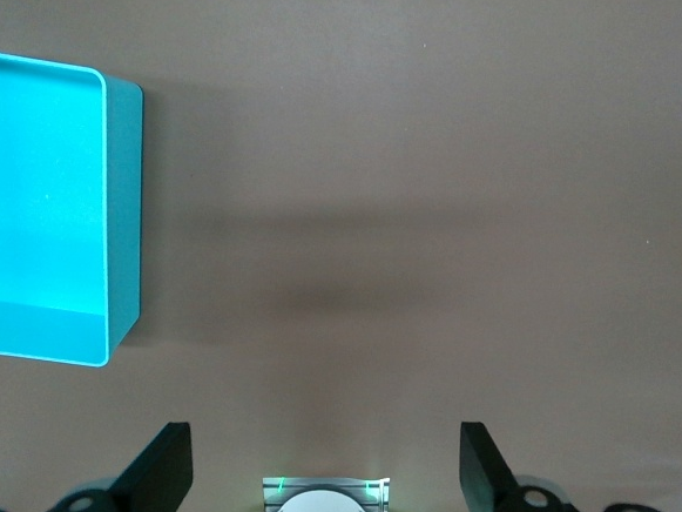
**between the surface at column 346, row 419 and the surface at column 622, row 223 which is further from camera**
the surface at column 346, row 419

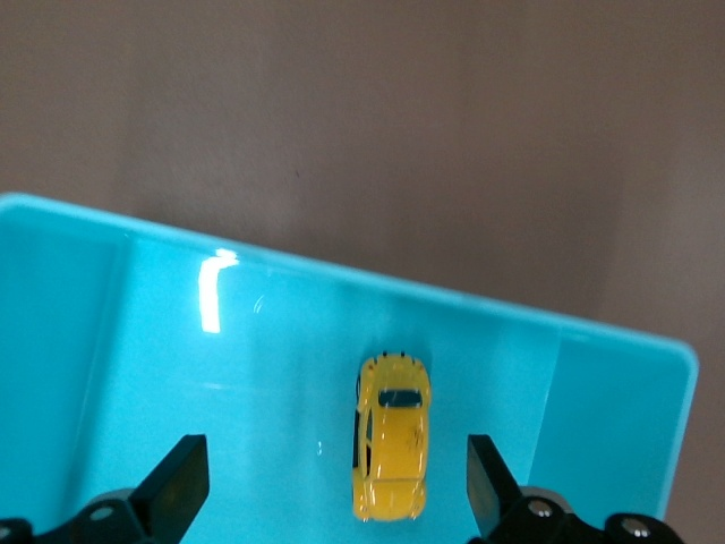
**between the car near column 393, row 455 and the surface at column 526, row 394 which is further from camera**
the surface at column 526, row 394

